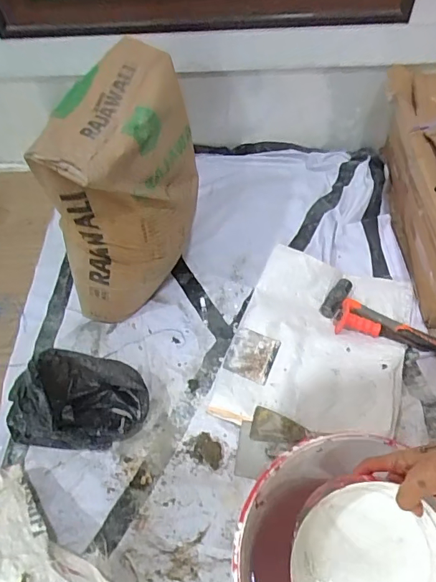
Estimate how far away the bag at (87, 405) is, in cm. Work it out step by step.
Opposite edges: (10, 399), (149, 399)
Physical span ~ 28.1 cm
Apparent span = 149 - 10 = 139 px
Focal length ~ 450 px
Depth = focal length * physical span / apparent span = 450 * 28.1 / 139 = 91.0 cm
